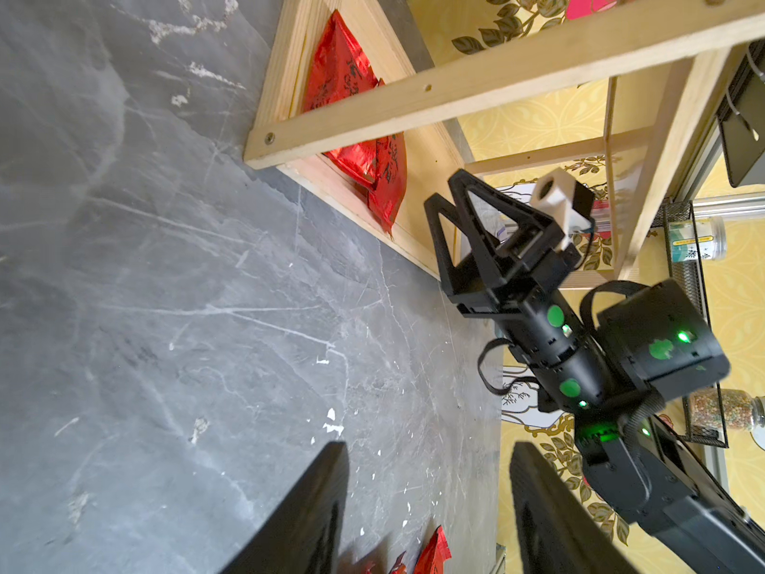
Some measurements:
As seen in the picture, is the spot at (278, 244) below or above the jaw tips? above
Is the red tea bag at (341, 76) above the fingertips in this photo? yes
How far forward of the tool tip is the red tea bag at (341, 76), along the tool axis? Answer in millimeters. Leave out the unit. 159
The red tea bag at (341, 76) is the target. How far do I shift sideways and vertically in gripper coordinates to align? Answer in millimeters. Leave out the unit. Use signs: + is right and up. -49, 102
